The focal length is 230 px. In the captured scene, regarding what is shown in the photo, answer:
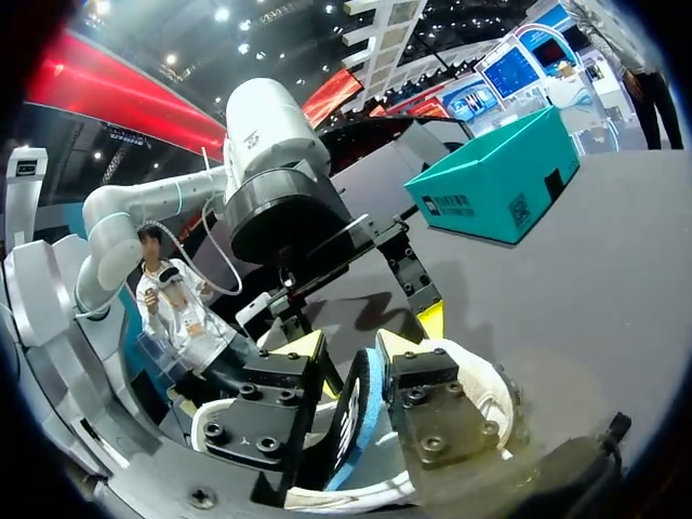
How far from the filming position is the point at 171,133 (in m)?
3.711

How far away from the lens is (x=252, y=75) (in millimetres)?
4108

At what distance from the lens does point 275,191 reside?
119mm

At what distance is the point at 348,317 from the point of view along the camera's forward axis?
469 millimetres

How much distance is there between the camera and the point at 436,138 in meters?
0.655

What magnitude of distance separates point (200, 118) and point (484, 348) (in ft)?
21.287

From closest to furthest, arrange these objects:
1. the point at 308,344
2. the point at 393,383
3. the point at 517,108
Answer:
the point at 393,383, the point at 308,344, the point at 517,108

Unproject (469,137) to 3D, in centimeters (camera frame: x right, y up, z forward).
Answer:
(160.3, 150.5, 254.4)

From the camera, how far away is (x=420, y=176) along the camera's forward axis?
24.38 inches

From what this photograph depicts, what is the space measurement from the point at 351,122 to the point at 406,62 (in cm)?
609.5

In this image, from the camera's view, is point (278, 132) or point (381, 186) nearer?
point (278, 132)

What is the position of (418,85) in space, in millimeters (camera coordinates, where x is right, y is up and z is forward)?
(2315, 5574, 6150)

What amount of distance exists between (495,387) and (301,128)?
0.247 metres

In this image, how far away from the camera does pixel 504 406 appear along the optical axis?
7.4 cm

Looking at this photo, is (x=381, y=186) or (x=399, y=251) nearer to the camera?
(x=399, y=251)

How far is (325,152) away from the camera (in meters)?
0.213

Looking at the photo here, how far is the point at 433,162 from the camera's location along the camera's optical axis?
777 mm

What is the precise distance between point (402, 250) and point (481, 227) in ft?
0.939

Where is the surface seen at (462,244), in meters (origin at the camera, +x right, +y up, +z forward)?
(0.219, 0.008, 0.416)

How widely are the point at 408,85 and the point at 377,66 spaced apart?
126.6 cm

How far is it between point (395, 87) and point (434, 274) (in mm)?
8056

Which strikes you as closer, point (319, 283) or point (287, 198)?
point (287, 198)

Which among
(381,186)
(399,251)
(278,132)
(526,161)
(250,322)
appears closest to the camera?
(399,251)
